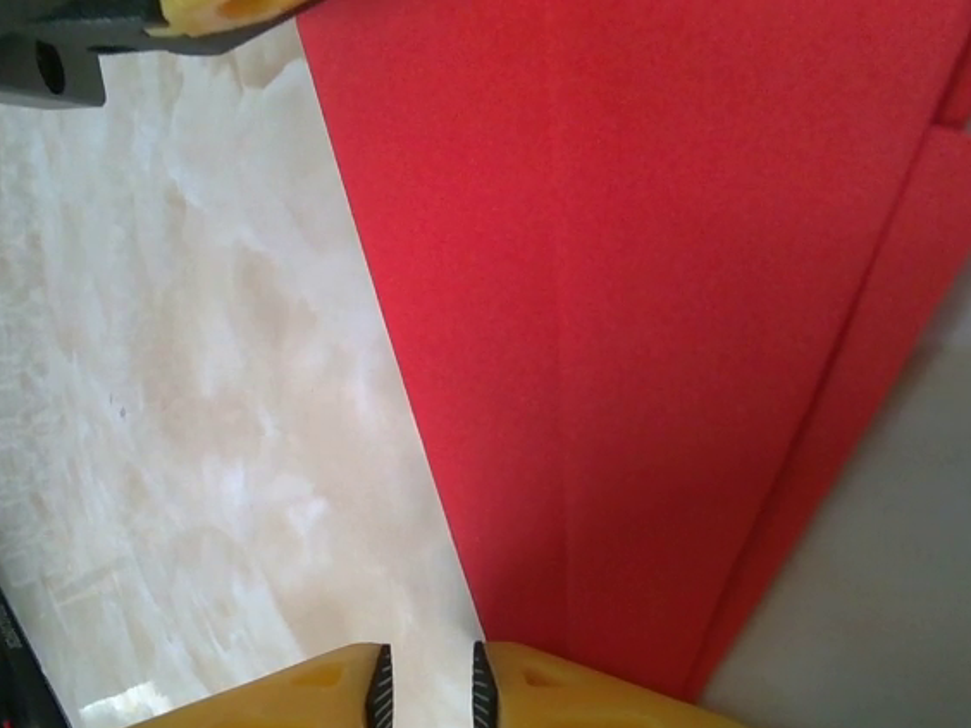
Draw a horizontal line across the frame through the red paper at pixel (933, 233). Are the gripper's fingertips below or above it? below
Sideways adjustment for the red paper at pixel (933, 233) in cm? right 4.0 centimeters
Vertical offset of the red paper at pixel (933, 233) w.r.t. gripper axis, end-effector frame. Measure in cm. up 6.3 centimeters
